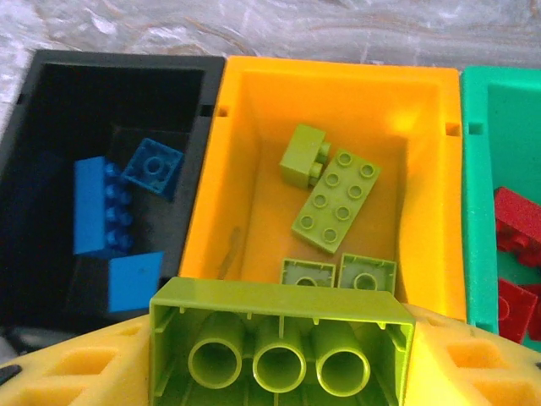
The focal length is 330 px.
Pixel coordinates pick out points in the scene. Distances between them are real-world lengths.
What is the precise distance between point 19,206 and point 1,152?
3.1 cm

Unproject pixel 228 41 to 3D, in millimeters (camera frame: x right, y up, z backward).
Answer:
(-37, 137, -279)

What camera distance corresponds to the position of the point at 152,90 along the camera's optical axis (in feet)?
0.674

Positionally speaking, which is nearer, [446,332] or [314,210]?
[446,332]

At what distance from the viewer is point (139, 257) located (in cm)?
20.0

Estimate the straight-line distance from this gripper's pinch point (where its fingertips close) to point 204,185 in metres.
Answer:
0.086

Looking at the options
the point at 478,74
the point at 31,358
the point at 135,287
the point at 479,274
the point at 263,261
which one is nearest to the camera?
the point at 31,358

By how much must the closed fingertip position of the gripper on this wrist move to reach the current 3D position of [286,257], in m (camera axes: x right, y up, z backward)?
(0.009, -0.001, -0.127)

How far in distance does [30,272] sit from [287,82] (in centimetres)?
19.1

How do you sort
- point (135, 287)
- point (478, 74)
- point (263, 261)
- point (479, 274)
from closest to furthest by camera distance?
point (479, 274), point (478, 74), point (135, 287), point (263, 261)

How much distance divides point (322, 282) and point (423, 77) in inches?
4.87

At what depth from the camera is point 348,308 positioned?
0.078 metres

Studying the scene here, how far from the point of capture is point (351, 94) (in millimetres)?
179

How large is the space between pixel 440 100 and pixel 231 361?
0.150 m

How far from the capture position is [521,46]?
9.77 inches

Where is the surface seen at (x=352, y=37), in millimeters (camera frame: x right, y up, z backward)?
(65, 135, -267)

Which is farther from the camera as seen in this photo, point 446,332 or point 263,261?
point 263,261

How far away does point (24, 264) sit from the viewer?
0.641ft

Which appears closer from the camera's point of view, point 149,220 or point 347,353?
point 347,353

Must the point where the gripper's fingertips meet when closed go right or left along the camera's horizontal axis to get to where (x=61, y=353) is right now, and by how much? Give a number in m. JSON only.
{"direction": "left", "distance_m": 0.046}

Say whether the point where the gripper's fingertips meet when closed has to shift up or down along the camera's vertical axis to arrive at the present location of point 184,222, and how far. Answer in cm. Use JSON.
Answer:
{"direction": "up", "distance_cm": 2.6}

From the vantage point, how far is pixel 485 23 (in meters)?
0.257

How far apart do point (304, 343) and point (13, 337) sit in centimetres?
18.8

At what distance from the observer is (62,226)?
0.221m

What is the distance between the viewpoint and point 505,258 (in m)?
0.205

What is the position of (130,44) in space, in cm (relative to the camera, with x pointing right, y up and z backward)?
(-12.5, 14.1, -29.0)

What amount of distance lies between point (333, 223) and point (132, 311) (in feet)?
0.472
